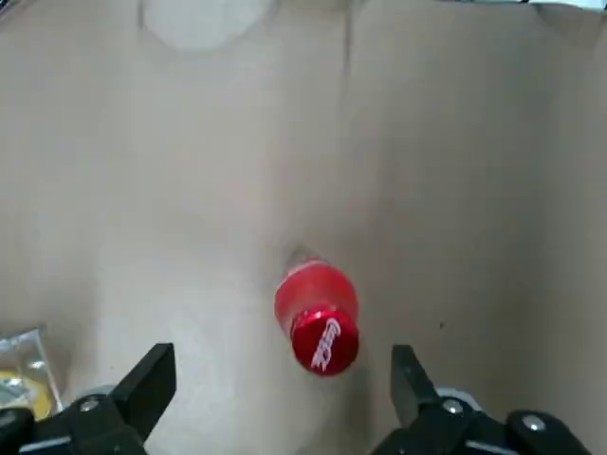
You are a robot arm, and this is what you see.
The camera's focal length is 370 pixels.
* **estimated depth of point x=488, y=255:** 336 mm
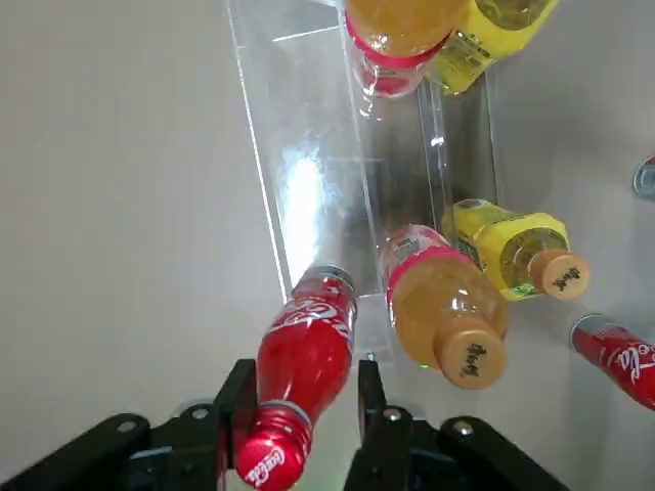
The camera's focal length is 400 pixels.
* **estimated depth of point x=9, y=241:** 506 mm
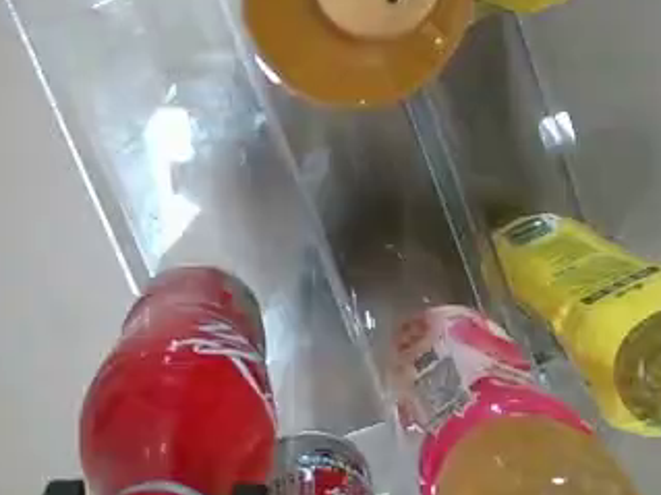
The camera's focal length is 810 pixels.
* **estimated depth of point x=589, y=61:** 483 mm
